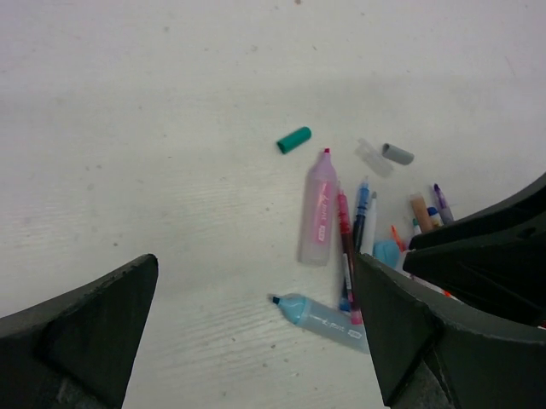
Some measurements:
- the spot at pixel column 492, row 263 range from camera: 19.3 cm.
- the spot at pixel column 371, row 378 range from camera: 29.0 cm.
- the spot at pixel column 502, row 77 range from camera: 39.0 cm.
- the spot at pixel column 456, row 170 range from camera: 34.9 cm.
- the spot at pixel column 342, row 228 range from camera: 29.4 cm.
